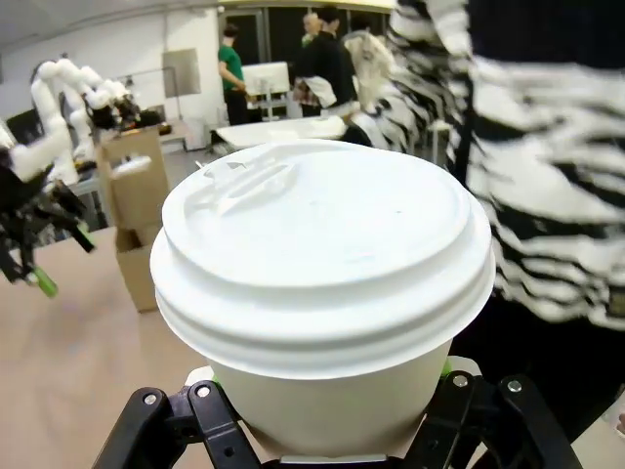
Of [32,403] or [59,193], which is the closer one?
[32,403]

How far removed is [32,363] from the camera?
1.144 feet

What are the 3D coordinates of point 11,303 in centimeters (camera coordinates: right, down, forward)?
(-54.8, 11.2, 46.9)

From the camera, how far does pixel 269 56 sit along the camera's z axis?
19.091ft

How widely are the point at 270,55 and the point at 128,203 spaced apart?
6330mm

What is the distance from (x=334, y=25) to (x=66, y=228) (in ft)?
9.452

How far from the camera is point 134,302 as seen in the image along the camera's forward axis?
17.65 inches

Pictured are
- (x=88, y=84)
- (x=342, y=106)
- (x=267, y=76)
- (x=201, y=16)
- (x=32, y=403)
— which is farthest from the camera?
(x=201, y=16)

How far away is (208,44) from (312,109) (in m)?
3.725

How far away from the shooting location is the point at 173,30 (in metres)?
4.994

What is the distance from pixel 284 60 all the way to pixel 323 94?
13.032ft

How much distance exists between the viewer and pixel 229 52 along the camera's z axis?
11.998 ft

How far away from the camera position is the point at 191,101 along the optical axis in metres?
5.589

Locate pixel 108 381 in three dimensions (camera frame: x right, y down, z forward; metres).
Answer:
(-0.235, 0.161, 0.340)

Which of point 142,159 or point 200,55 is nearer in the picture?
point 142,159

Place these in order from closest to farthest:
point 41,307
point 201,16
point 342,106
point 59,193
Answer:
1. point 59,193
2. point 41,307
3. point 342,106
4. point 201,16

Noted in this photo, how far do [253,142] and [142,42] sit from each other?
17.003ft

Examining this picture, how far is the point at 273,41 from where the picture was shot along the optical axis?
574.0 centimetres

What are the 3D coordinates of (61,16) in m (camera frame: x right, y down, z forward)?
(-3.744, -3.350, 3.499)

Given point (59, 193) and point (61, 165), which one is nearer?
point (59, 193)

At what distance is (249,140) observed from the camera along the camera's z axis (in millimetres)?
1490

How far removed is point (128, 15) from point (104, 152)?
20.135 feet

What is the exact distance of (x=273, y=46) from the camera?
5.782 metres
